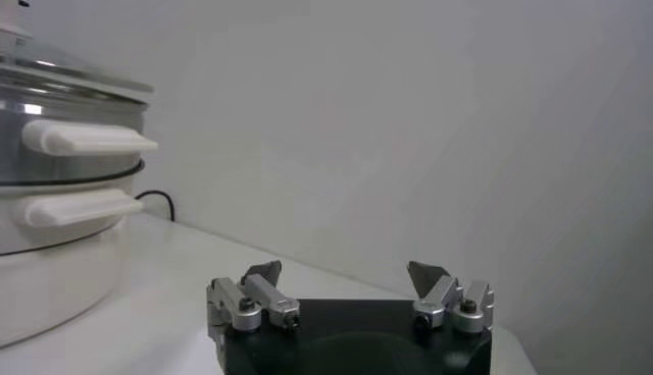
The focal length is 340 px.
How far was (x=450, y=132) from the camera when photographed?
1.667ft

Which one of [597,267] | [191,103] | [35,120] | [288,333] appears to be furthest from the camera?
[191,103]

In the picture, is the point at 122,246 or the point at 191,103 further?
the point at 191,103

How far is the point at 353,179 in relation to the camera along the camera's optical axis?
55.5 cm

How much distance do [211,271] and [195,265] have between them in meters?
0.03

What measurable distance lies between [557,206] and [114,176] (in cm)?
57.0

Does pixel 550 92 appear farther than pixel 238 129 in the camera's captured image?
No

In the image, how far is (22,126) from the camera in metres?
0.24

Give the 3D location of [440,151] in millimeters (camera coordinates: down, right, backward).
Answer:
(-58, 170, -516)

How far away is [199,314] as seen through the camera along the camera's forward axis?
38.5 cm

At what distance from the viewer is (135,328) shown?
34.0 cm

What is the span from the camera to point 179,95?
61.3 centimetres

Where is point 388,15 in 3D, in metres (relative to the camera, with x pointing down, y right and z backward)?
(-0.265, 0.089, -0.508)

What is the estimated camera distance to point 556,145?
0.48 meters

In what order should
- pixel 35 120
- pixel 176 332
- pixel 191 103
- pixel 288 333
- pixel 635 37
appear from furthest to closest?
pixel 191 103 > pixel 635 37 > pixel 176 332 > pixel 35 120 > pixel 288 333

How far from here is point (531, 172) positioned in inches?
19.26

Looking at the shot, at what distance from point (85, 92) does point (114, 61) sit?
44.5cm

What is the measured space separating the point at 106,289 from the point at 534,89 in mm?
603

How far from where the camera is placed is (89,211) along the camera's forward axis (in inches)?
10.76

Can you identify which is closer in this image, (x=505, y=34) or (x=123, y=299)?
(x=123, y=299)

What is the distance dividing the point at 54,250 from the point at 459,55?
538 millimetres

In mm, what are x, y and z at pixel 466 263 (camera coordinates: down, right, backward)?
(119, 217, -530)

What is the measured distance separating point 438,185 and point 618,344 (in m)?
0.36
